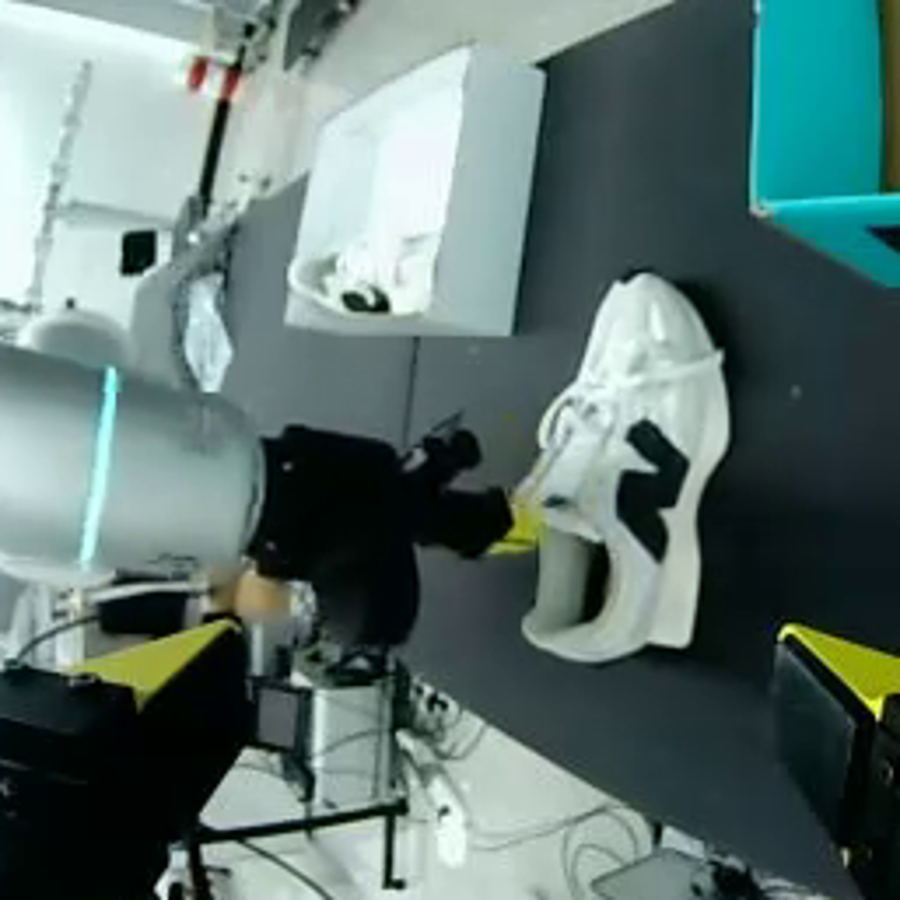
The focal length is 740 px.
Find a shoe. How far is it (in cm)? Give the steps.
Pixel: (635, 428)
Edge pixels: (588, 659), (658, 277)
Size in the image = sqrt((658 - 588)^2 + (659 - 277)^2) = 388 px
True size ≈ 27.9 cm
Distance = focal length * true size / size in the image = 740 * 27.9 / 388 = 53.2 cm
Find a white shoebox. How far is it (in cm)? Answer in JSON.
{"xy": [418, 162], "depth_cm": 91.0}
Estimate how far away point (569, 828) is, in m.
1.611
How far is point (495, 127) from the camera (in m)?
0.716
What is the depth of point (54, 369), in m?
0.293
